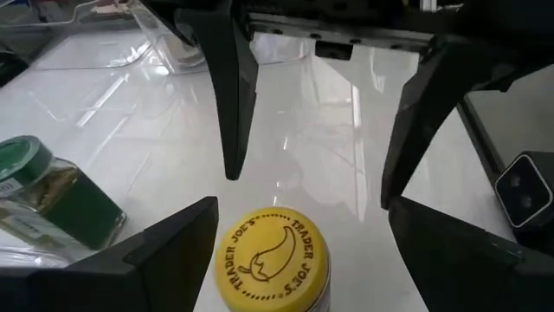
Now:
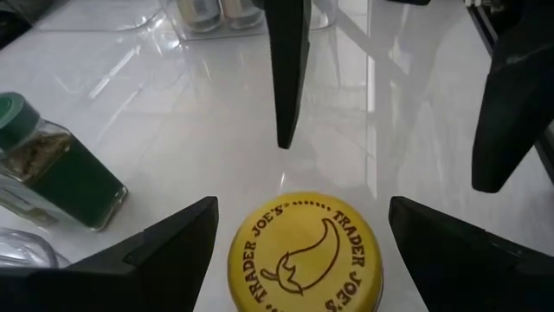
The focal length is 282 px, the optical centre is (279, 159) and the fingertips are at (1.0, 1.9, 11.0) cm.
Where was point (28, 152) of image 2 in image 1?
[42, 186]
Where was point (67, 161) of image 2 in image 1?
[74, 192]
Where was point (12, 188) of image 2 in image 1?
[27, 218]
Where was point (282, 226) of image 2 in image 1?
[254, 234]
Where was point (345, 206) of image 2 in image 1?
[301, 217]
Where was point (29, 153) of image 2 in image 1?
[43, 187]
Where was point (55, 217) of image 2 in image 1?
[62, 244]
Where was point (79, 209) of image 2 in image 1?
[84, 234]
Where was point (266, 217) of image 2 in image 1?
[242, 228]
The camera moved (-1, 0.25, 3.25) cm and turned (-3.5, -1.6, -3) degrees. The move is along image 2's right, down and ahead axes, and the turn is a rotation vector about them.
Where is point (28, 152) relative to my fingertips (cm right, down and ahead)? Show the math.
Match in image 1: (42, 186)
Lens distortion: small
With the camera's turn undone = (42, 186) rotated by (3.5, 1.6, 3) degrees = (55, 156)
Shift in x = 55 - 28 = 27 px
Pixels from centre = 55 - 279 = -224 px
Depth = (focal length × move right - pixels from centre × move ahead) / shift = (282 × (-1) - (-224) × 3.25) / 27 = (-282 - (-728)) / 27 = 446 / 27 = 16.5 cm
Right of the camera ≈ -14.9 cm
Down from the camera ≈ -0.4 cm
Offset = (right, down, depth) - fingertips = (-14.9, -0.4, 16.5) - (1.0, 1.9, 11.0) = (-15.9, -2.3, 5.5) cm
Would closing now pinch that exact spot? no
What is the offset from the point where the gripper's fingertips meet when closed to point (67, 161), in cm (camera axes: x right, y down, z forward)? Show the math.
Match in image 1: (74, 192)
Lens distortion: small
With the camera's turn undone = (74, 192) rotated by (3.5, 1.6, 3) degrees = (86, 164)
Shift in x = 86 - 67 = 19 px
Pixels from centre = 86 - 279 = -193 px
Depth = (focal length × move right - pixels from centre × move ahead) / shift = (282 × (-1) - (-193) × 3.25) / 19 = (-282 - (-627.25)) / 19 = 345.25 / 19 = 18.2 cm
Right of the camera ≈ -13.9 cm
Down from the camera ≈ 0.2 cm
Offset = (right, down, depth) - fingertips = (-13.9, 0.2, 18.2) - (1.0, 1.9, 11.0) = (-14.9, -1.7, 7.2) cm
Would closing now pinch that exact spot? no
